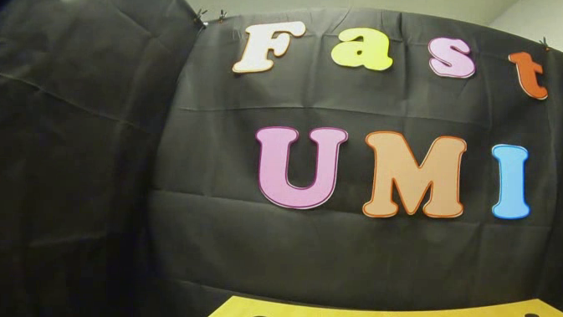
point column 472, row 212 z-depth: 0.66 meters.
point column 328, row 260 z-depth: 0.75 meters.
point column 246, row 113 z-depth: 0.98 meters.
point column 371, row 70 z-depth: 0.89 meters.
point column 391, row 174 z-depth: 0.77 meters.
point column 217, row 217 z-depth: 0.89 meters.
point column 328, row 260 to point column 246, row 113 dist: 0.66 meters.
